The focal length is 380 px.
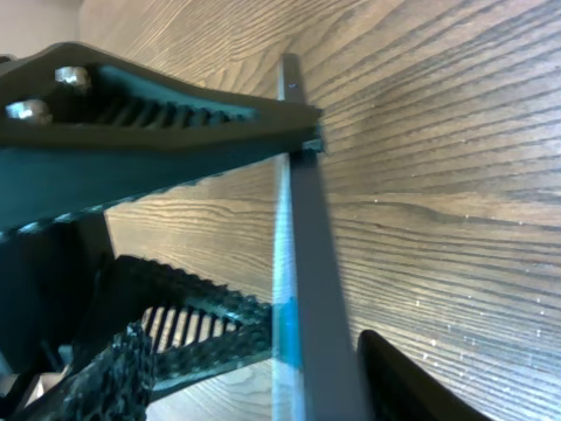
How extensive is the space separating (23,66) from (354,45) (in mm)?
207

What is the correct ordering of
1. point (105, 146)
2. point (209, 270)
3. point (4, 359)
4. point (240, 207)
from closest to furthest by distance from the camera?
point (105, 146) < point (4, 359) < point (240, 207) < point (209, 270)

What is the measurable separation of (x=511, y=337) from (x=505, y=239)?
0.158 feet

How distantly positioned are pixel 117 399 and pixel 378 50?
0.750 ft

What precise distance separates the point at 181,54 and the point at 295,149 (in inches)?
15.19

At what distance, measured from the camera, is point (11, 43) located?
0.630 metres

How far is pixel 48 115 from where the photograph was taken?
75 millimetres

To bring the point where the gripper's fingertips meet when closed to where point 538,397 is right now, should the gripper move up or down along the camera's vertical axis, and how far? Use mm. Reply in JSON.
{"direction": "down", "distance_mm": 53}

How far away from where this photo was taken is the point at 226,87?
0.355 m

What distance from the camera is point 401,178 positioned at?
22.8 cm

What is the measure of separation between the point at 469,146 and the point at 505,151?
0.017m

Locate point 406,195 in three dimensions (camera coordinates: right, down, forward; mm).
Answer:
(73, -9, 227)

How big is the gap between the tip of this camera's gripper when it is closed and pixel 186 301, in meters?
0.058

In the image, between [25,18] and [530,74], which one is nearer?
[530,74]

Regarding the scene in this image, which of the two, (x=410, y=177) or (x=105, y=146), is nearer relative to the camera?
(x=105, y=146)

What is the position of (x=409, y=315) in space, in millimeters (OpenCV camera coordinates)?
(77, 63, 231)

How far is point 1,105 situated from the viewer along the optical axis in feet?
0.230

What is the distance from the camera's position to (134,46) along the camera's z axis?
1.690 ft

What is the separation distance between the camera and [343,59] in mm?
253

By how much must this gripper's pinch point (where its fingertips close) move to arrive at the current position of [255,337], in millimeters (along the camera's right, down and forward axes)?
(-3, 9, 36)

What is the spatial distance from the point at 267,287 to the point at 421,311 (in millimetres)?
141

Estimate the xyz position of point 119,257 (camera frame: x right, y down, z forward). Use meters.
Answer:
(-0.068, 0.020, 0.156)

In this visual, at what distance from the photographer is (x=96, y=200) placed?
74mm

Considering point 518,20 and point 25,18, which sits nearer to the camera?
point 518,20

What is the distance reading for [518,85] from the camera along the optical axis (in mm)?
181

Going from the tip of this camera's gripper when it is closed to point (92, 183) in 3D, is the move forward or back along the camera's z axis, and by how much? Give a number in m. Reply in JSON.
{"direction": "back", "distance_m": 0.023}

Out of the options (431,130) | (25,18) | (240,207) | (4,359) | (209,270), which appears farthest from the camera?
(25,18)
